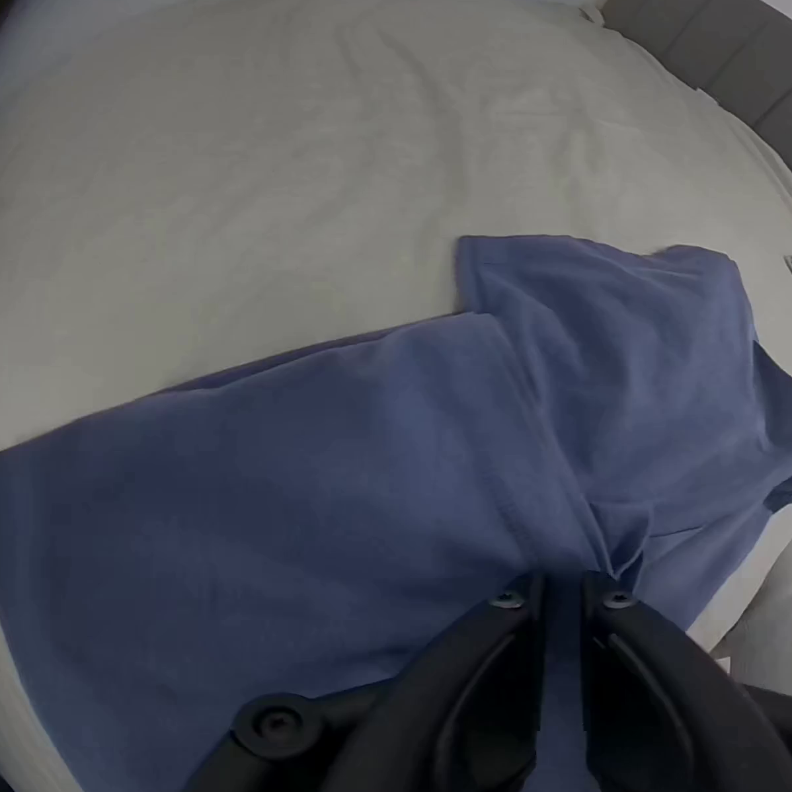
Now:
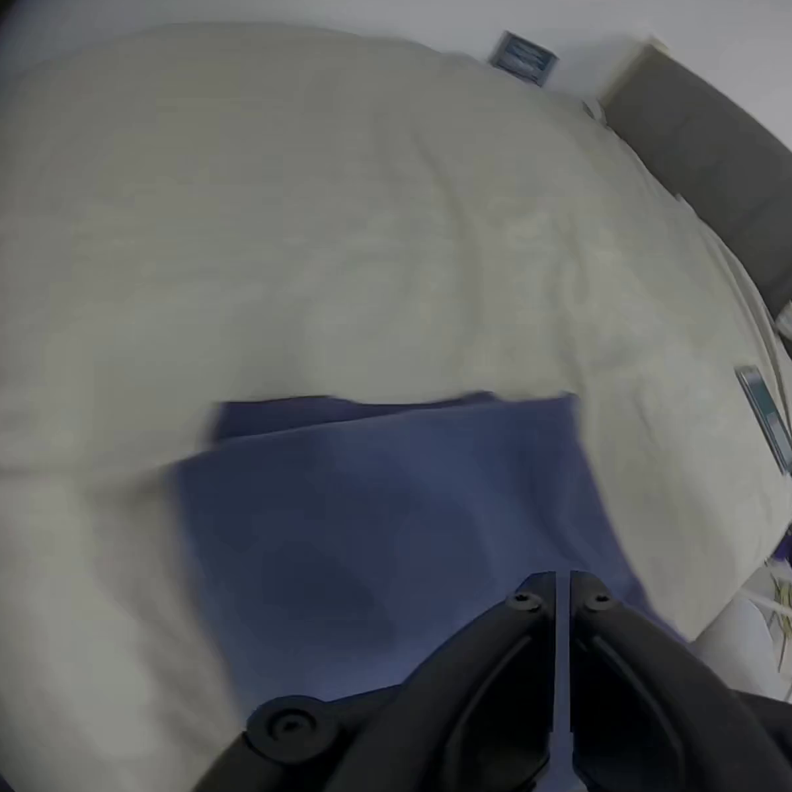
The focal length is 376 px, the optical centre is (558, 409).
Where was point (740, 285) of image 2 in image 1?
[776, 174]
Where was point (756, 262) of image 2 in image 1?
[791, 149]
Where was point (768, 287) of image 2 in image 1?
out of view
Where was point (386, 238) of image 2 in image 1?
[349, 125]
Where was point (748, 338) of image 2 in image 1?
out of view
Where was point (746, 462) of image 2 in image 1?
out of view
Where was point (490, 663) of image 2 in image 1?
on the gripper
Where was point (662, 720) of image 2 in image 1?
on the gripper
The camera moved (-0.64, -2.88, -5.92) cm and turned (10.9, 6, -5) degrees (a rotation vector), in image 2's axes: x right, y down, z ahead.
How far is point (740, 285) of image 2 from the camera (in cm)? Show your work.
In image 1: (776, 174)
Lens distortion: too large to triangulate
Depth by eye ≈ 65.8 cm
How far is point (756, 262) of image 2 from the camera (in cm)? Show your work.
In image 1: (791, 149)
Lens distortion: too large to triangulate
Depth by eye ≈ 67.9 cm
